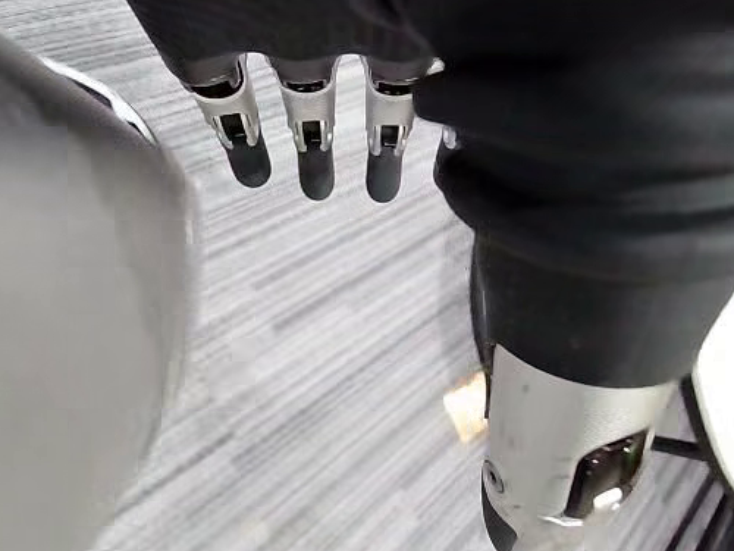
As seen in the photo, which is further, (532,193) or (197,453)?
(197,453)

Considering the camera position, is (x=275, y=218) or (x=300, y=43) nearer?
(x=300, y=43)

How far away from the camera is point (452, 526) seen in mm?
843

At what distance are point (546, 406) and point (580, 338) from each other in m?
0.018

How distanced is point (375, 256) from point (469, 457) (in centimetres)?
44.3

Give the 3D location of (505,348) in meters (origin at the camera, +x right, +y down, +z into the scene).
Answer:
(0.027, 0.014, 0.085)

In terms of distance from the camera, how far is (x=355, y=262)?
2.562 ft

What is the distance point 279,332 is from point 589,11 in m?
0.680

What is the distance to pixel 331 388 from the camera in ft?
2.418

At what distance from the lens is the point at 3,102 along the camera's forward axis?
14.7 cm

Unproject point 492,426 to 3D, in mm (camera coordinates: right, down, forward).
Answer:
(28, 34, 99)

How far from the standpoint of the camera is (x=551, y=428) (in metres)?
0.085

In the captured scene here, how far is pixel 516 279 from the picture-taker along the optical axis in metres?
0.076

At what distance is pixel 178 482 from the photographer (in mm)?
601

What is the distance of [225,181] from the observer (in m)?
0.666

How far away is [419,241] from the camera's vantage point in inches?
33.86

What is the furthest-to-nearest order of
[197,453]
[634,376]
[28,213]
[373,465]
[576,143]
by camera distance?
[373,465], [197,453], [28,213], [634,376], [576,143]

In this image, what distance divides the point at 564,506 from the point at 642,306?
0.053 meters

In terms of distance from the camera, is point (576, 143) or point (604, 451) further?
point (604, 451)

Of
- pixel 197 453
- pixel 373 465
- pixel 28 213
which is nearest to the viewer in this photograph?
pixel 28 213

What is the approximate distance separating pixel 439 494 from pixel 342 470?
0.736 feet

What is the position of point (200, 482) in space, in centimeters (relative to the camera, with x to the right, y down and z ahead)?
(-23.9, 29.7, 61.7)

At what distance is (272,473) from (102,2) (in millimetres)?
690
